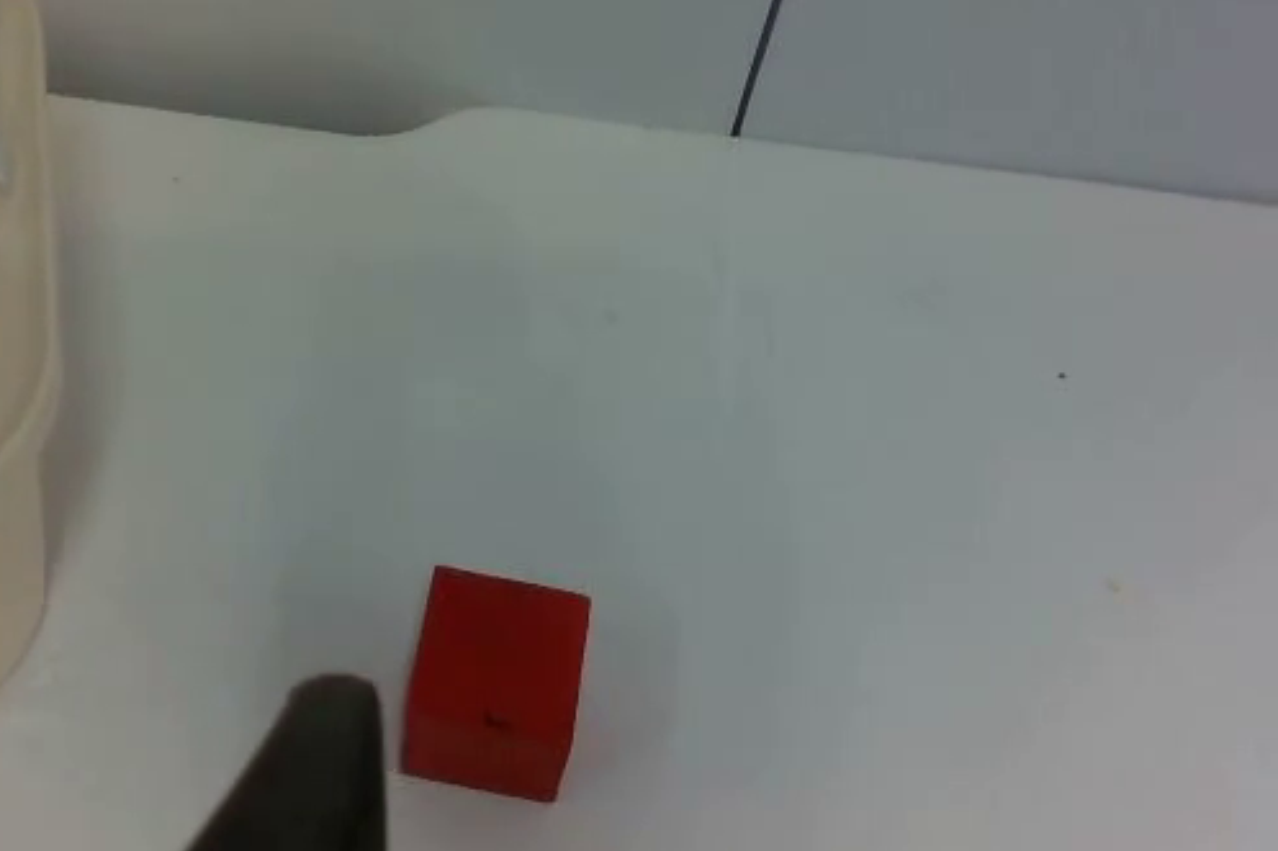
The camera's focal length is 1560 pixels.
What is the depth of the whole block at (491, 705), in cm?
48.8
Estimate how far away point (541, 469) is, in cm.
57.4
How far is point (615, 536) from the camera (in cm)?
55.8
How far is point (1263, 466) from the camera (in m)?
0.603
